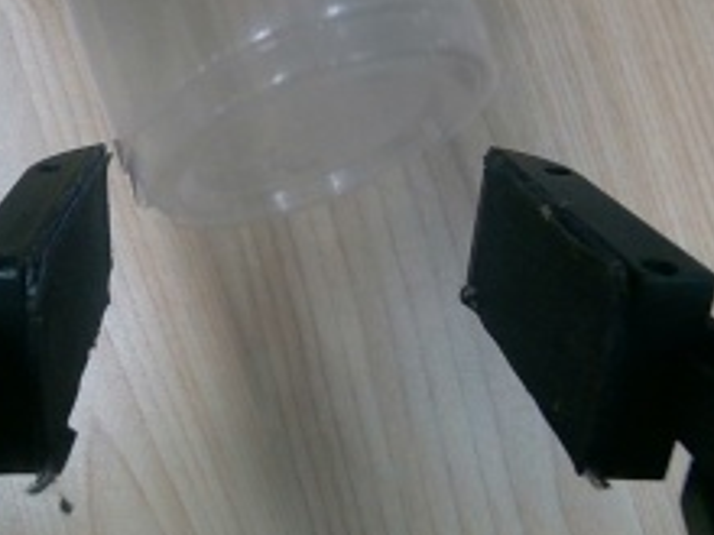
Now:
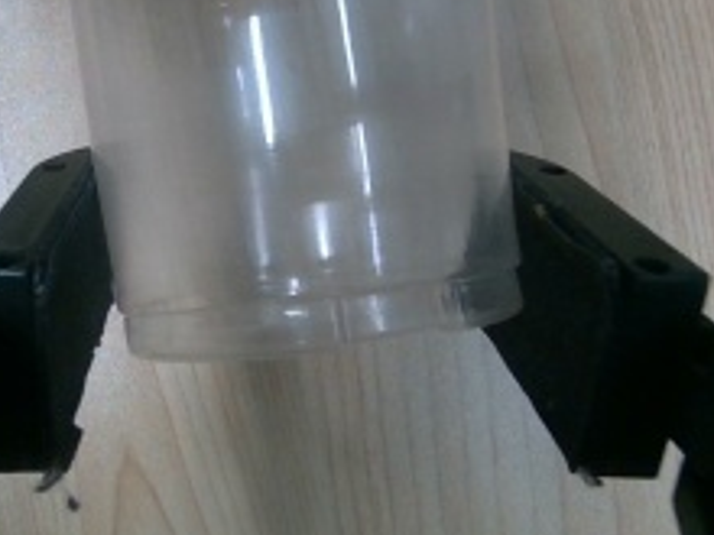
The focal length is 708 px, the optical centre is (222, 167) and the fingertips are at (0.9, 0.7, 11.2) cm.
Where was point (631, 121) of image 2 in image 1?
[510, 78]
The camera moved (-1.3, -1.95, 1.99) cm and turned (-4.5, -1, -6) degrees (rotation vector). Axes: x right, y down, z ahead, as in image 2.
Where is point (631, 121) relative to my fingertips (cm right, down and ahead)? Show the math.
In image 1: (510, 78)
Lens distortion: small
With the camera's turn undone = (510, 78) rotated by (4.5, 1, 6) degrees = (539, 52)
Shift in x = 539 - 631 = -92 px
Pixels from centre = 539 - 222 = 317 px
Depth = (focal length * move right - pixels from centre * move ahead) / shift = (708 * (-1.3) - 317 * 1.99) / (-92) = (-920.4 - 630.83) / (-92) = -1551.23 / (-92) = 16.9 cm
Right of the camera = (x - centre x) * depth / focal length = (631 - 222) * 16.9 / 708 = 9.8 cm
Down from the camera = (y - centre y) * depth / focal length = (121 - 167) * 16.9 / 708 = -1.1 cm
From the fingertips = (right, down, depth) - fingertips = (9.8, -1.1, 16.9) - (0.9, 0.7, 11.2) = (8.9, -1.8, 5.7) cm
Between the fingers? no
